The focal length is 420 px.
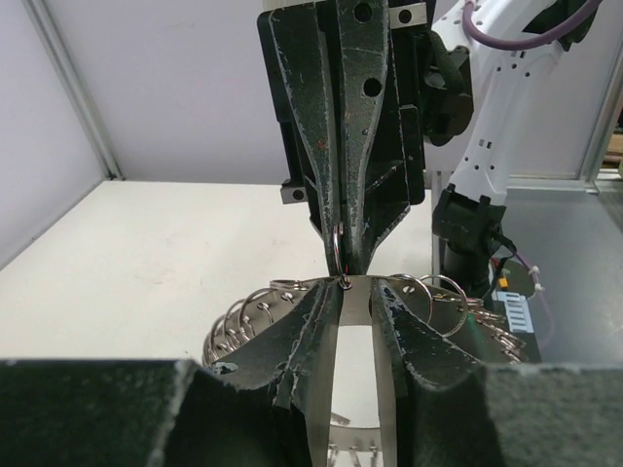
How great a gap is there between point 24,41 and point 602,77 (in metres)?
0.922

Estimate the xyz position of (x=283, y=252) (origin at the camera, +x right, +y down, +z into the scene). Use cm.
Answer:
(-4.0, 2.9, 65.6)

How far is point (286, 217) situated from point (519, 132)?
39.4cm

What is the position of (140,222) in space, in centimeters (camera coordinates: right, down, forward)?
(-28.9, -1.9, 75.6)

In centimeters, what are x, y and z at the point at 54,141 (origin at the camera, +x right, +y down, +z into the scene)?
(-44.7, -16.1, 79.0)

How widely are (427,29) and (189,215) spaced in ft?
2.064

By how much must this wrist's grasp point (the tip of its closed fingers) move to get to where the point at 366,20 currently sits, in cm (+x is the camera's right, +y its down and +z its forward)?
(0.7, -10.5, 2.0)

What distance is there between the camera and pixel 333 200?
0.157m

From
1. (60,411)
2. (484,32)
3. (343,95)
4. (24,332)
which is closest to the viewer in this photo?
(60,411)

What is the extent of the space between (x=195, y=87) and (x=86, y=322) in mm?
436

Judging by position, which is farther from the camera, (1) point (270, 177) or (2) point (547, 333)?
(1) point (270, 177)

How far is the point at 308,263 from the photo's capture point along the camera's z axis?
0.631m

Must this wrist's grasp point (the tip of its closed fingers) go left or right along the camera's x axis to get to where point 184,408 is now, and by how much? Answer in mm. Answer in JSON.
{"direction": "left", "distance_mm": 25}

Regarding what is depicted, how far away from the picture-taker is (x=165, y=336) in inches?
21.84

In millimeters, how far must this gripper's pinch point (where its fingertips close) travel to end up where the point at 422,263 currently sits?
479

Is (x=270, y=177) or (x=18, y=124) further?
(x=270, y=177)

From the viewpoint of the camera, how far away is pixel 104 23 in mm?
744

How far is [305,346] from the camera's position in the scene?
0.086 meters

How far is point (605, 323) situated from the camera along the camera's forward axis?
48.9 cm

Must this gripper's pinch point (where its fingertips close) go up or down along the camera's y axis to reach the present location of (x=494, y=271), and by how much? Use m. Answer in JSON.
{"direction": "down", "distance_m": 0.034}

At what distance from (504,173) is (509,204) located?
252 millimetres

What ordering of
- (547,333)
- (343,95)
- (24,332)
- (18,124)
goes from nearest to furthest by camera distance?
(343,95), (547,333), (24,332), (18,124)

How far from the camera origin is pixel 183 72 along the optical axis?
0.769 metres

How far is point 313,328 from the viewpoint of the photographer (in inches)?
3.80

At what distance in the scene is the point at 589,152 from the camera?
692mm

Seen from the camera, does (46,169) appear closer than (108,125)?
Yes

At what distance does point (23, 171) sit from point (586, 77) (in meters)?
0.917
